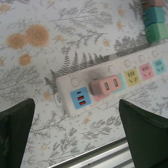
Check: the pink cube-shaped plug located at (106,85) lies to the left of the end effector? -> no
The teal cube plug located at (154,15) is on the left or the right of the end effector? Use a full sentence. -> With the gripper as reference, the teal cube plug located at (154,15) sits to the right.
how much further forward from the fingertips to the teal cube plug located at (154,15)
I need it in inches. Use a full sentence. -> Counting only the direction the gripper points, the teal cube plug located at (154,15) is ahead of the jaw tips by 10.5 inches.
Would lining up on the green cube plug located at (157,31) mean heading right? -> yes
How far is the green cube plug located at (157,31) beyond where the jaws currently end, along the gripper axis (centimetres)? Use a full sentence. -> Depth-wise, along the approach, the green cube plug located at (157,31) lies in front of the fingers by 23.5 centimetres.
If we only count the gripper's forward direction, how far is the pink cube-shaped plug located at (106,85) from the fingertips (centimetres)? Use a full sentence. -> Along where the gripper points, the separation between its tips and the pink cube-shaped plug located at (106,85) is 6.2 centimetres.
